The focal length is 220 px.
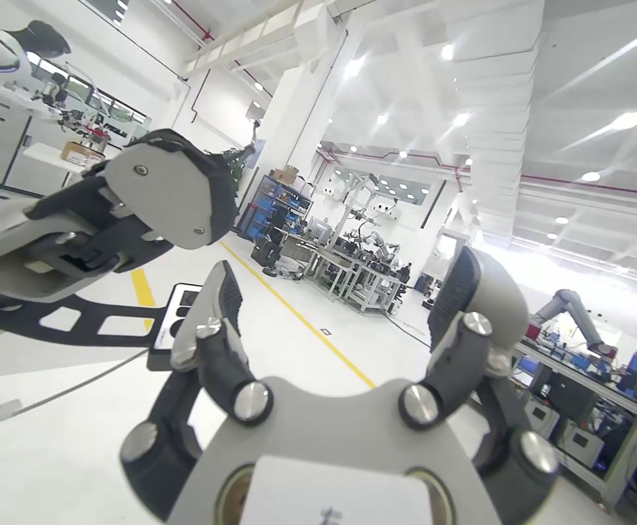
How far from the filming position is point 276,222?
16.096 ft

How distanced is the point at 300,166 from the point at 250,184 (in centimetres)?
154.5

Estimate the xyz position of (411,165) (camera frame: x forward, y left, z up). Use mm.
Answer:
(11967, -3986, 4363)

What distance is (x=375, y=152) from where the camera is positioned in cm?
1171.5

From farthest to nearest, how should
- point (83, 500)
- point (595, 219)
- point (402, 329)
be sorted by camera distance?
1. point (595, 219)
2. point (402, 329)
3. point (83, 500)

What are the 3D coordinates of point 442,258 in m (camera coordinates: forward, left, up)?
(11.944, -5.673, -0.706)

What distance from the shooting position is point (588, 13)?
5056mm

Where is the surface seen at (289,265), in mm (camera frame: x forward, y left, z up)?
(4957, 1078, -435)

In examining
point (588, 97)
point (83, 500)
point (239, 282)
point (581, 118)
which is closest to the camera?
point (83, 500)

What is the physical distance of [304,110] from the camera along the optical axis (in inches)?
236.81

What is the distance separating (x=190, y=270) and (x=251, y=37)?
8.754m

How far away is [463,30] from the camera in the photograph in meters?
6.455

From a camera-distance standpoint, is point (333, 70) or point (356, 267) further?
point (333, 70)

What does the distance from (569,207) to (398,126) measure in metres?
9.353

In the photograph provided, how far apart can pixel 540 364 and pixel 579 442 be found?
2.439 feet

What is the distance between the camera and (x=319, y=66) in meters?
5.939

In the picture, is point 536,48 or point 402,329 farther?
point 536,48

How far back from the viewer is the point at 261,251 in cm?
413.1

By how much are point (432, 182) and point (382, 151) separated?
10.556 feet

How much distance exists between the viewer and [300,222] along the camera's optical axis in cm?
596.7

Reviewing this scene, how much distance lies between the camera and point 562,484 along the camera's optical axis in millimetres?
1933

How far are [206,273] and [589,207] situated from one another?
610.20 inches

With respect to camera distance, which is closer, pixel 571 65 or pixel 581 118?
pixel 571 65
